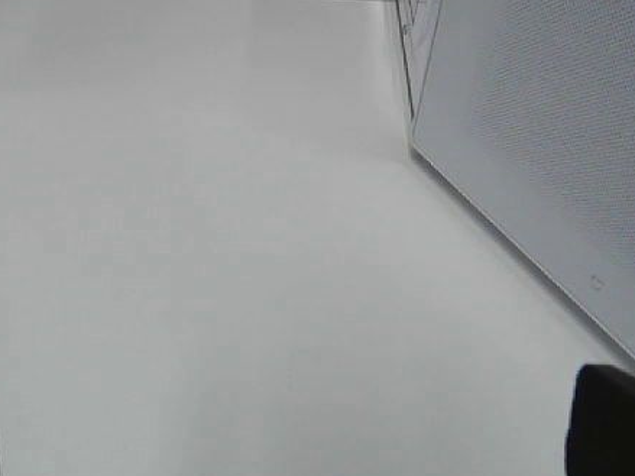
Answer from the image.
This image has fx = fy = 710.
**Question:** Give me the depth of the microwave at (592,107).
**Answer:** 15.2 inches

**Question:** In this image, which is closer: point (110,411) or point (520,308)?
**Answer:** point (110,411)

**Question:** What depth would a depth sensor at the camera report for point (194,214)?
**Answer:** 19.5 inches

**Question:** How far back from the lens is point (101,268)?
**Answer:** 18.0 inches

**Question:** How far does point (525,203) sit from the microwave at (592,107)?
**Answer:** 3.4 inches

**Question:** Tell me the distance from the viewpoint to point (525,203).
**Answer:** 18.0 inches

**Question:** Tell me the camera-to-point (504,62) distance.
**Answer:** 17.0 inches

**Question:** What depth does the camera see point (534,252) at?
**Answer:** 18.4 inches

